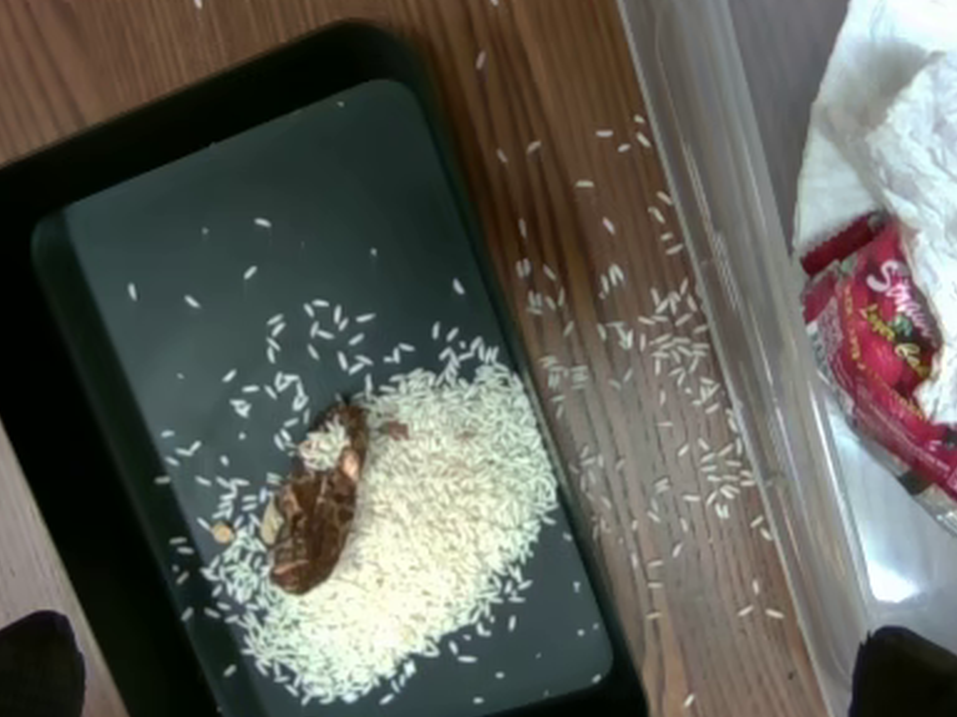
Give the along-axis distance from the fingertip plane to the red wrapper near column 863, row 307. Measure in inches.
About 7 in along the axis.

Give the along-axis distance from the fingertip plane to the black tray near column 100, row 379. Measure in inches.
About 9 in along the axis.

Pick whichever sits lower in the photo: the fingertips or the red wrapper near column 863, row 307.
In the photo, the fingertips appear lower than the red wrapper near column 863, row 307.

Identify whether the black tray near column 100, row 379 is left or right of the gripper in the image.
Left for the black tray near column 100, row 379.

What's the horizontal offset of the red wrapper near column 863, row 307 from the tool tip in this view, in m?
0.13 m to the right, approximately.

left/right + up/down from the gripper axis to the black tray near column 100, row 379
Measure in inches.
Move 6 in to the left and 3 in down.

